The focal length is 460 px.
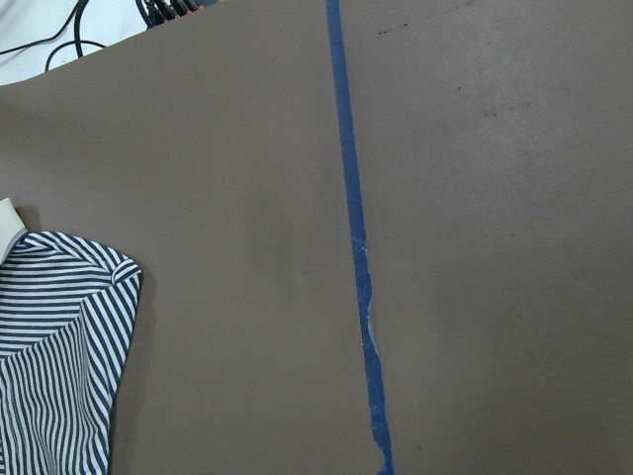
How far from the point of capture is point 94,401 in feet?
1.089

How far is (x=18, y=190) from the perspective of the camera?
0.422 m

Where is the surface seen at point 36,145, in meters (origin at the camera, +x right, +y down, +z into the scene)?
(-0.262, -0.084, 0.424)

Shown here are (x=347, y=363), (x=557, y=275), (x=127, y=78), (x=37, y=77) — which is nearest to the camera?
(x=557, y=275)

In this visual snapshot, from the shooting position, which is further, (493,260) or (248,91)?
(248,91)

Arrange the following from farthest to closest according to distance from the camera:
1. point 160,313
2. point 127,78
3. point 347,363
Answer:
1. point 127,78
2. point 160,313
3. point 347,363

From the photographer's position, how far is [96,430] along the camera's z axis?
0.331m

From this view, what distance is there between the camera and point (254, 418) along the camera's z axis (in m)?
0.295

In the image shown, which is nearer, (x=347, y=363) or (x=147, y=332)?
(x=347, y=363)

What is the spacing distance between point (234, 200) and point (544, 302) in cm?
21.2

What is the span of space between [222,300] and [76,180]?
7.32 inches

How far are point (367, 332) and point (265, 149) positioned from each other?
0.490ft

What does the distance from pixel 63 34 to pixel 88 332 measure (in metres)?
0.467

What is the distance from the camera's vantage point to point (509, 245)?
0.859 feet

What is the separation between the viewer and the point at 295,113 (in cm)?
33.0

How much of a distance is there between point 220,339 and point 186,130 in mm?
167

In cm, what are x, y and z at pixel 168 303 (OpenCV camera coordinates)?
(-11.0, 5.0, 33.8)

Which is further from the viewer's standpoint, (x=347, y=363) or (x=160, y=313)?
(x=160, y=313)

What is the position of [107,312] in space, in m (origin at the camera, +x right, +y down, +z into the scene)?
(-0.158, 0.057, 0.343)

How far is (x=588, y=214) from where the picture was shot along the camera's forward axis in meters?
0.251

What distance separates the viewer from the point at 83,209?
0.388m

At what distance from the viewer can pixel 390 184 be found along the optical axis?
29.4 centimetres

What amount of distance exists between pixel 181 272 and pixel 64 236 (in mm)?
122
